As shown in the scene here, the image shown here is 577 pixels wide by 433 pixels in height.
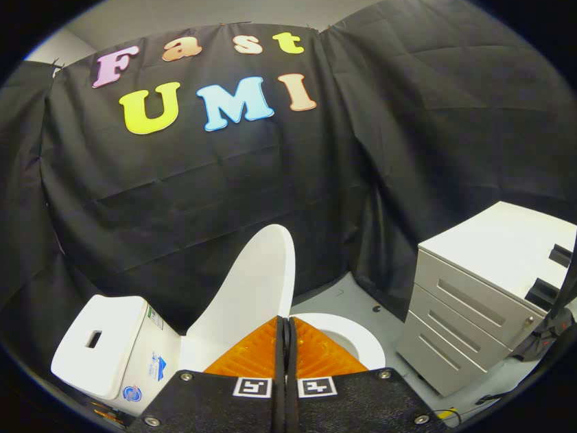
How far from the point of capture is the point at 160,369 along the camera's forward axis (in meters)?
0.280

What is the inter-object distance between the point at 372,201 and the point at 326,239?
36.6 cm

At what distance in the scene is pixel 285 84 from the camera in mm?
1097

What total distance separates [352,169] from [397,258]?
61.7 centimetres

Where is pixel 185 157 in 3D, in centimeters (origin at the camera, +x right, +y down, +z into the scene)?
(-49.5, -33.0, 97.0)

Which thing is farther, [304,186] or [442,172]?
[304,186]

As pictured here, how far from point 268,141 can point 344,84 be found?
2.102ft

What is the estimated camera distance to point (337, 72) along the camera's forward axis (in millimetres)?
1114

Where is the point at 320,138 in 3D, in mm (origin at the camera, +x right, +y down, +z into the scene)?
(181, -509, 1193)

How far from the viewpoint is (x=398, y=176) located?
102.1cm

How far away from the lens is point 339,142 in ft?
3.958

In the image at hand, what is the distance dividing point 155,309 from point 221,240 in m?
0.569

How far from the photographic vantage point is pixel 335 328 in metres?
0.418

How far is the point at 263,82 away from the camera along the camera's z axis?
1.057 m

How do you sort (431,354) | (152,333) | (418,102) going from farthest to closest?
(418,102), (431,354), (152,333)

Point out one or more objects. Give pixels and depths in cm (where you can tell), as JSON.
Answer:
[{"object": "white seat ring", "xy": [355, 339]}, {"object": "white tank", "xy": [108, 342]}, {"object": "grey floor", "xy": [348, 294], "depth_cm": 109.1}, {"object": "white toilet lid", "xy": [250, 294]}, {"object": "grey drawer cabinet", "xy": [479, 305]}]

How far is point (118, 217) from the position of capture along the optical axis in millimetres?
842

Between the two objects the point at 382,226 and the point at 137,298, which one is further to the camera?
the point at 382,226
